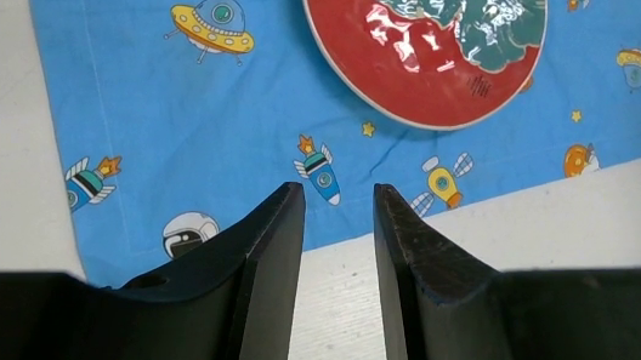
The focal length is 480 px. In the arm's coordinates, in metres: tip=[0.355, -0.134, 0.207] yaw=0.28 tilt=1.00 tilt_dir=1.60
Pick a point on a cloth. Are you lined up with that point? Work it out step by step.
Cloth: at (179, 133)
Going straight down, the gripper lands at: (245, 179)
Offset right in the image ≈ -0.044 m
Offset up in the image ≈ 0.030 m
Image right, in the arm's axes = (cos(yaw), sin(yaw)) = (cos(0.28), sin(0.28)) = (0.961, 0.276)
Image up, in the arm's axes = (-sin(yaw), cos(yaw)) = (-0.276, 0.961)
Move = offset right · image right + offset up · image up = -0.044 · (0.961, 0.276) + 0.030 · (-0.276, 0.961) = (-0.051, 0.017) m
Goal = tip + move = (0.355, -0.134) + (-0.051, 0.017) = (0.304, -0.117) m
Length of the move = √((-0.051)² + 0.017²) = 0.054 m
Lined up (within 0.02 m)? 0.054 ≥ 0.02, so no
